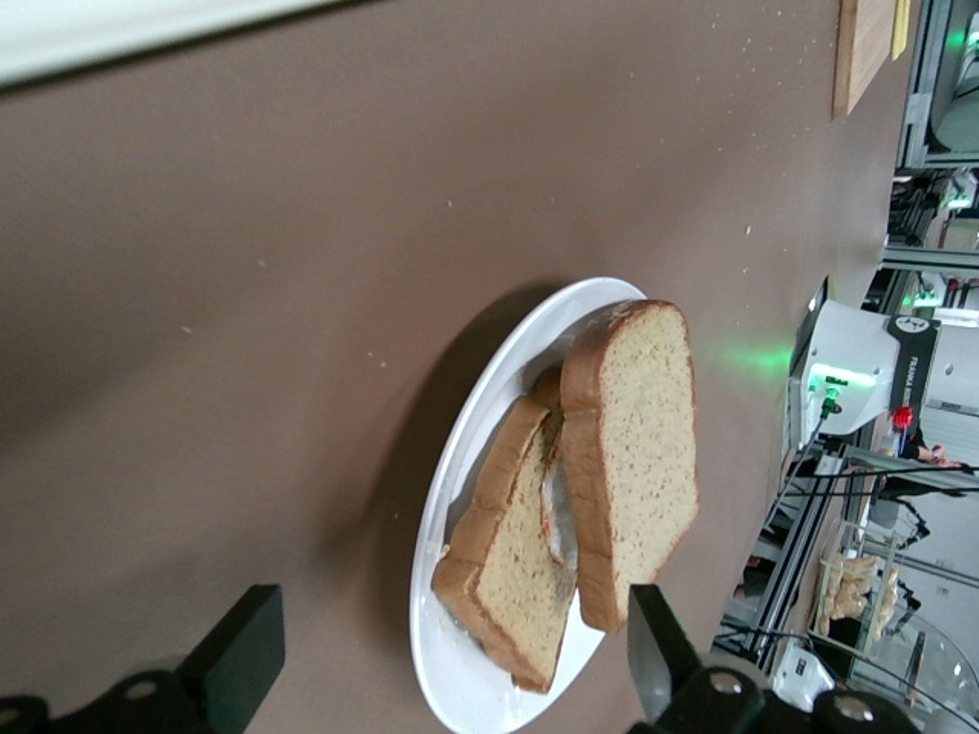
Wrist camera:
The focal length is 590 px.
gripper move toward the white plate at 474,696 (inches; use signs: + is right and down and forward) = [+0, +3, +3]
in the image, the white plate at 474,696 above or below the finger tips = below
